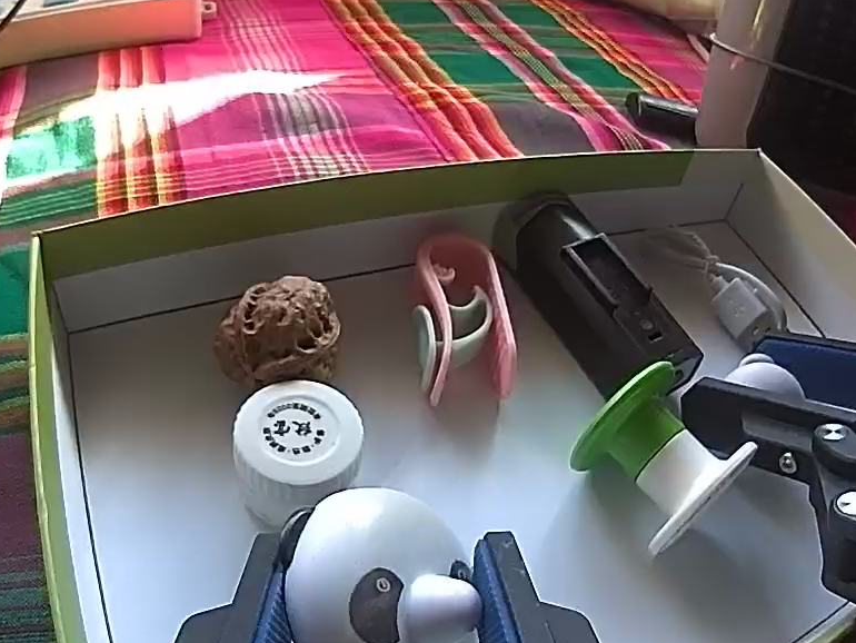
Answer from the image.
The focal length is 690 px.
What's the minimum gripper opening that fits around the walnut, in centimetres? It measures about 3 centimeters.
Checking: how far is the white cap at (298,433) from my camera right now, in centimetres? Its depth is about 14 centimeters.
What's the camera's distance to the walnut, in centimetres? That's 15 centimeters.
